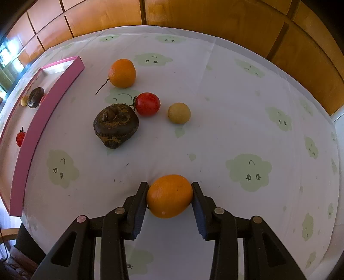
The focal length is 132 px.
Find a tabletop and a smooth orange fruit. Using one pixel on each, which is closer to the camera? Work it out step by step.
Tabletop: pixel (215, 90), depth ≈ 16.8 cm
Smooth orange fruit: pixel (169, 196), depth ≈ 9.5 cm
Comparison: 9.5 < 16.8
Closer to the camera: smooth orange fruit
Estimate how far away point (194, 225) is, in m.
0.113
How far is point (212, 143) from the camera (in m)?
0.142
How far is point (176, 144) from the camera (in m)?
0.140
